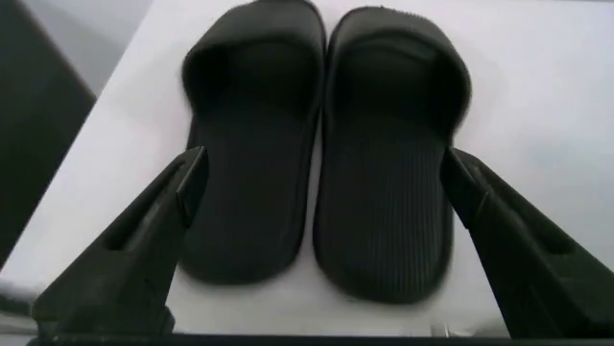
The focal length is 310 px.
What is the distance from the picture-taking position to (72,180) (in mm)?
276

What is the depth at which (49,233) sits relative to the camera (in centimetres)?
25.2

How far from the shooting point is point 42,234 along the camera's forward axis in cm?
25.2

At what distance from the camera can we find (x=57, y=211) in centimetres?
26.1

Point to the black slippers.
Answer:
(385,164)

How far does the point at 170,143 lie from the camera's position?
0.931ft
